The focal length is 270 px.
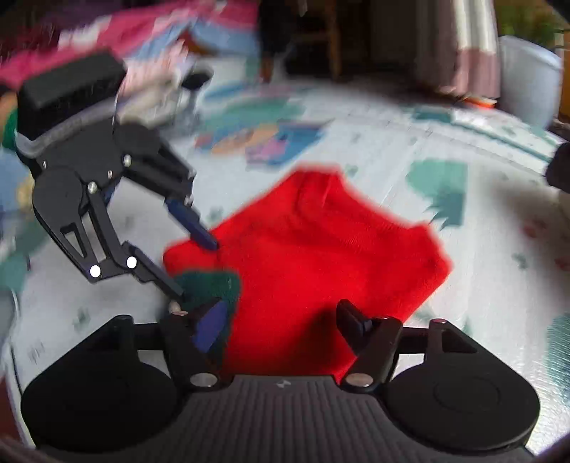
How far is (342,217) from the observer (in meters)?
0.239

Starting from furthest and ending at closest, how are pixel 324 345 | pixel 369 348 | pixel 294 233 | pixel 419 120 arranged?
1. pixel 419 120
2. pixel 294 233
3. pixel 324 345
4. pixel 369 348

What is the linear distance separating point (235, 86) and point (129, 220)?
38.13 inches

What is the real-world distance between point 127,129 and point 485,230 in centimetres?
37.2

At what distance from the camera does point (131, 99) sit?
458 millimetres

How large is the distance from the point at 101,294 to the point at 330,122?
53.7cm

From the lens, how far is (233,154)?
1.480ft

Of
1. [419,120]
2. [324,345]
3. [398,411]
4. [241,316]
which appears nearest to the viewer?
[398,411]

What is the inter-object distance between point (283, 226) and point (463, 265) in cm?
17.9

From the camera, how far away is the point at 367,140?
44.6 centimetres

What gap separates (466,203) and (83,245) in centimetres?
39.3

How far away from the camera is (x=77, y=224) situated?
126mm

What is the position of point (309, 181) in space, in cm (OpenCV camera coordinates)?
(2.7, -6.4, 27.9)

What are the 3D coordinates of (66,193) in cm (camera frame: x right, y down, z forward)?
(-13.6, -3.1, 12.2)

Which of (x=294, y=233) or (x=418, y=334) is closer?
(x=418, y=334)

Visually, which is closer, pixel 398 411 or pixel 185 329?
pixel 398 411

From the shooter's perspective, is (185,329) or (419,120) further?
(419,120)

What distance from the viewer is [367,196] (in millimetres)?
308

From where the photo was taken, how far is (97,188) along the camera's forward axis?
14.4 centimetres

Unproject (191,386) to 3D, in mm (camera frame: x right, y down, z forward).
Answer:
(-22, 34, 53)

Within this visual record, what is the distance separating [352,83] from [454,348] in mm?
1129

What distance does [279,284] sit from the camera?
0.173 m

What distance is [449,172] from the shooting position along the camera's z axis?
342 mm
